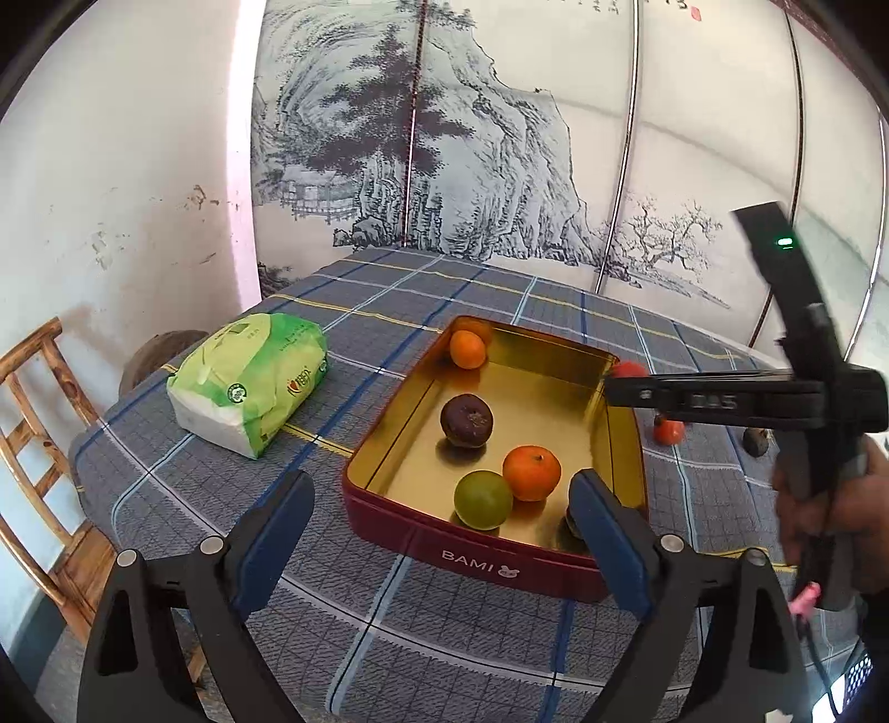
Work out how far the dark purple round fruit at column 467, row 420 is from the red fruit at column 668, row 432. Answer in a sentence.
distance from the dark purple round fruit at column 467, row 420 to the red fruit at column 668, row 432 is roughly 200 mm

Looking at the picture, what's the actual width of the dark purple round fruit at column 467, row 420? Answer in a sentence.
A grasp on the dark purple round fruit at column 467, row 420 requires a jaw opening of about 41 mm.

